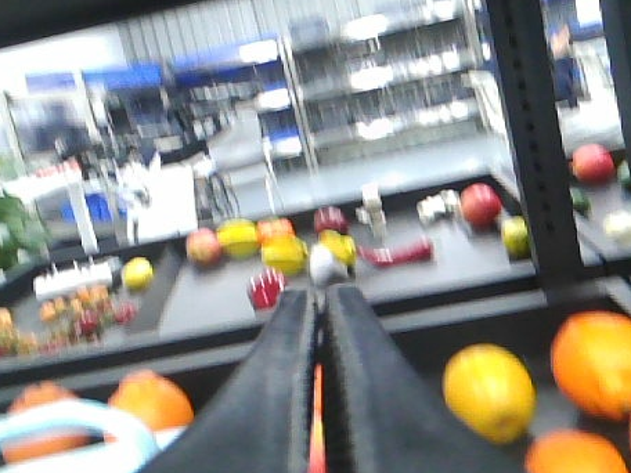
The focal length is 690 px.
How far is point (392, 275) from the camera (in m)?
1.224
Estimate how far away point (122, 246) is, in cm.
166.1
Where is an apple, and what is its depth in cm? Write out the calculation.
Location: (202, 244)
Edges: (197, 229), (208, 265)
Apparent span = sqrt((208 - 197)^2 + (265 - 229)^2) = 38 px
Real span: about 8.6 cm
Depth = focal length * real span / apparent span = 690 * 8.6 / 38 = 156.2 cm
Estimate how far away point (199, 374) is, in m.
0.858
